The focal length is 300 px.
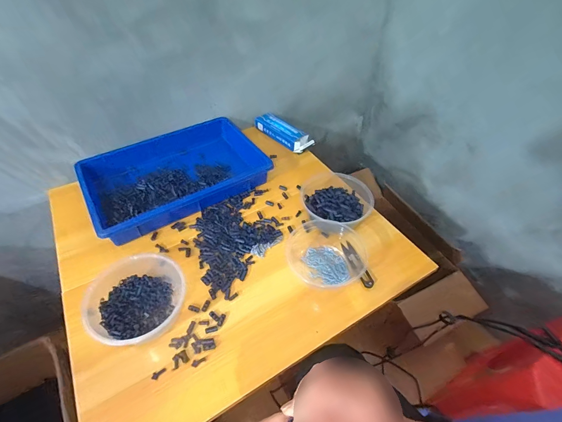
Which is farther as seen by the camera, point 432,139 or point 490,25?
point 432,139

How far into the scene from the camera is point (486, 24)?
69.9 centimetres

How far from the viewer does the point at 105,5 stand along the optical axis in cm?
54.9

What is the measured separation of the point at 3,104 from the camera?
564mm

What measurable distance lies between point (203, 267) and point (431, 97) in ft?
2.565

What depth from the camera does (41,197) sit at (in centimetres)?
71.5

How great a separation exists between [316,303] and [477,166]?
25.64 inches

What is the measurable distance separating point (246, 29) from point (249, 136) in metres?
0.263

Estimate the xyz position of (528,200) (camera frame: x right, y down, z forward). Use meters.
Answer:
(0.629, -0.026, 0.769)

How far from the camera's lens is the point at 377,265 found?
571 millimetres

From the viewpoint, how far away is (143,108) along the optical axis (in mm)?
690

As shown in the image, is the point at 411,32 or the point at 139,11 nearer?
the point at 139,11

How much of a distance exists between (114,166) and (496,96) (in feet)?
3.052

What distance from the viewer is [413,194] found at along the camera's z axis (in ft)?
3.556

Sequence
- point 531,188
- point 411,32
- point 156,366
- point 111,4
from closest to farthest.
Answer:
point 156,366 < point 111,4 < point 531,188 < point 411,32

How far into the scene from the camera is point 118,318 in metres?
0.463

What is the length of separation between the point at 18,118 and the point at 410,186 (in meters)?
1.091

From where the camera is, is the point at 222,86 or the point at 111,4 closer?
the point at 111,4

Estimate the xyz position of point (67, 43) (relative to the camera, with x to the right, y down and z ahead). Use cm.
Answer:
(-39.5, -31.0, 56.0)

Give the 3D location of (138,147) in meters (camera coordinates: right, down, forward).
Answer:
(-0.355, -0.158, 0.751)

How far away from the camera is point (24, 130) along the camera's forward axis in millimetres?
610

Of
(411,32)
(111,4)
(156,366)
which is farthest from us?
(411,32)

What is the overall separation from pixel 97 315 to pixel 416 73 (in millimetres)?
962
